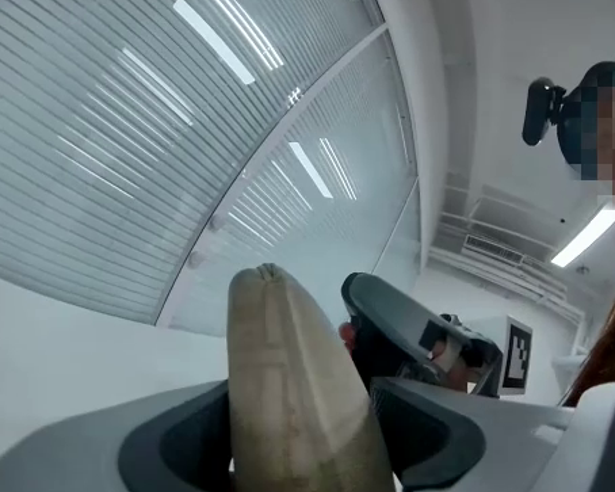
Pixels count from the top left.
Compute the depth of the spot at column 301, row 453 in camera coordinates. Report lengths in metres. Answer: 0.050 m.
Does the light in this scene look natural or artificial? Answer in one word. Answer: Artificial
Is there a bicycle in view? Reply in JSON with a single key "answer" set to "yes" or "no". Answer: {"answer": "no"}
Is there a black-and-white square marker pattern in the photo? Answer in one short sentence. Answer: Yes, there is a black-and-white square marker on the right side.
